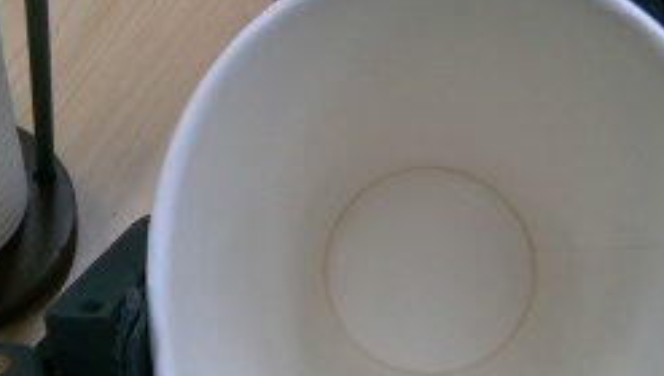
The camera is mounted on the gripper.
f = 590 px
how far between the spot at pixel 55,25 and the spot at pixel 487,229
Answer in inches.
12 in
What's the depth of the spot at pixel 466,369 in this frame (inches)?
4 in
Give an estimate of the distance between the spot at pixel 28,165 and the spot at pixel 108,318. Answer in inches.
8 in
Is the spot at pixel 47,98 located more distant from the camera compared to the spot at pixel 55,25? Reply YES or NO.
NO
